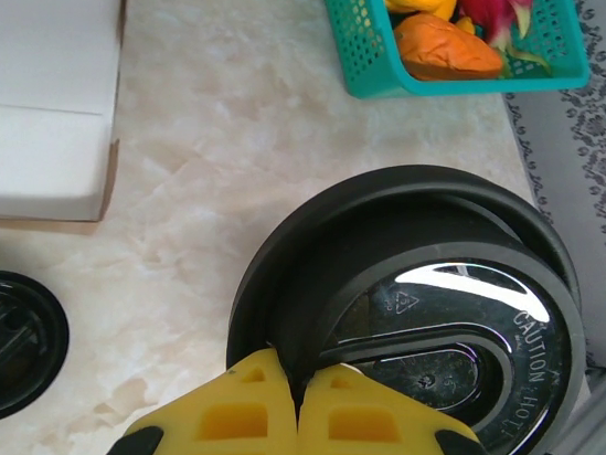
Operator: What is the distance between the camera and the round black plastic lid at pixel [436, 319]?
A: 90 mm
B: 157 mm
Robot: A
Operator: Guess how far the spot at [117, 363] is from the lens.
A: 325 mm
B: 639 mm
Robot: A
Operator: Depth estimate for the spot at [107, 96], please.
A: 313 mm
B: 518 mm
Robot: A
Operator: Which is closer to the camera if you compare the spot at [421, 159] and the spot at [535, 108]?
A: the spot at [421, 159]
B: the spot at [535, 108]
Robot: A
Operator: Tell me the distance from the viewpoint to the spot at [276, 404].
A: 35 mm
B: 102 mm
C: 71 mm
D: 50 mm
Robot: C
Operator: Between the spot at [491, 374] and the spot at [226, 224], which is further from where the shot was taken?
A: the spot at [226, 224]
B: the spot at [491, 374]
Robot: A
Operator: Let me check the distance from the spot at [117, 363] to the round black plastic lid at pixel [436, 319].
A: 440 mm
B: 942 mm
C: 644 mm
D: 301 mm
Robot: D
